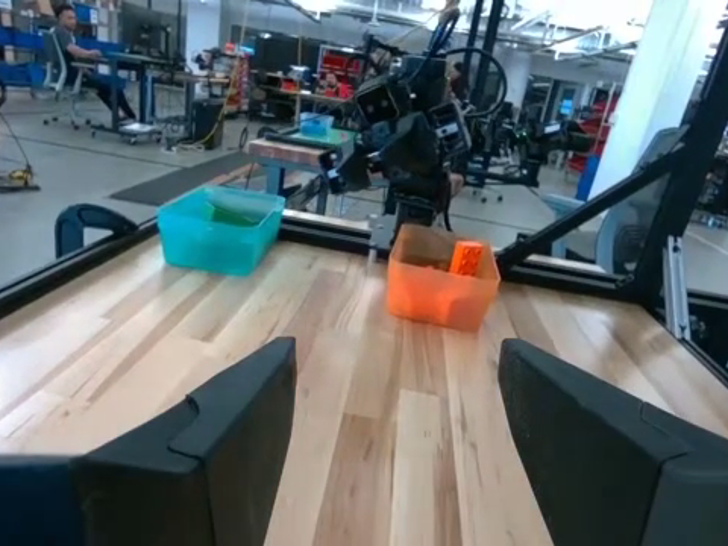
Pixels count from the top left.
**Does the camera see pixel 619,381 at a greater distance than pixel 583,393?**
yes

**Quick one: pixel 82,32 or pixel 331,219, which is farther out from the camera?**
pixel 82,32

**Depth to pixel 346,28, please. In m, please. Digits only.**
4.600

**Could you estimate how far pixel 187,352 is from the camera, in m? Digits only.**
0.435

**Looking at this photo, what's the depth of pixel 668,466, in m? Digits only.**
0.059

